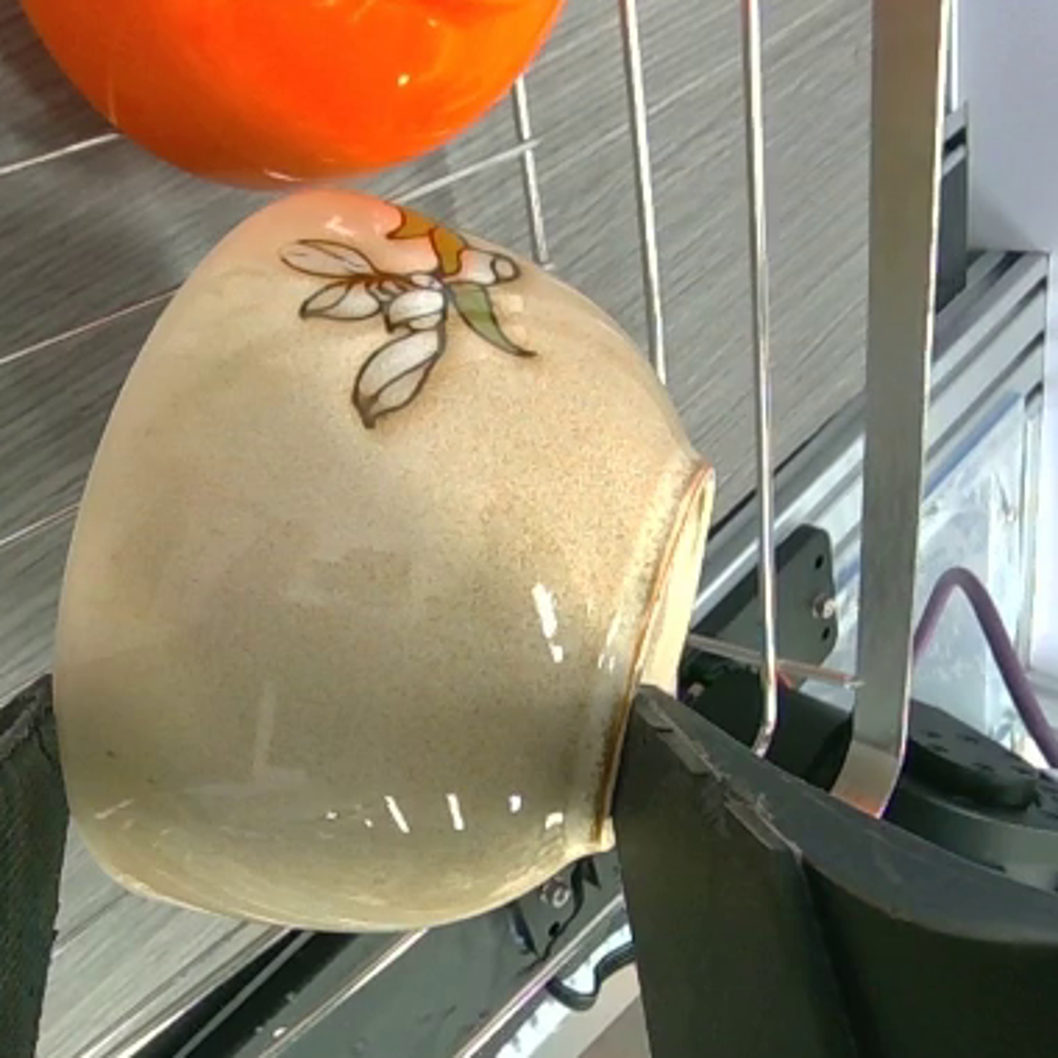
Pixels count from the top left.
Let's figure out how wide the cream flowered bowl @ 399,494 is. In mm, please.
77 millimetres, roughly.

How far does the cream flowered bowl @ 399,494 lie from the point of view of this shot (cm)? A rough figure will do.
That's 12 centimetres.

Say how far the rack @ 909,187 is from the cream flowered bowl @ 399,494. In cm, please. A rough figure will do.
15 centimetres or so.

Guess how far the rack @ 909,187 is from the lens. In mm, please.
Somewhere near 212 millimetres.

